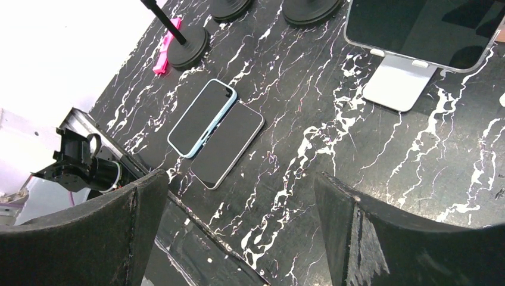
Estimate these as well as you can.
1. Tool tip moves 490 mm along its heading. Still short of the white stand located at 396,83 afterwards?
No.
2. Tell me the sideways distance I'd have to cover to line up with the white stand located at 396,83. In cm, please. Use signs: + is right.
20.5
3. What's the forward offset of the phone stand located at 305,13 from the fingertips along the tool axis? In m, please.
0.384
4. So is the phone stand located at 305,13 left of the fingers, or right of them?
right
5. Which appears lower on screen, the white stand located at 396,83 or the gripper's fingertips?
The gripper's fingertips.
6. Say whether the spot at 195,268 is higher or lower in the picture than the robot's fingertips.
Lower.
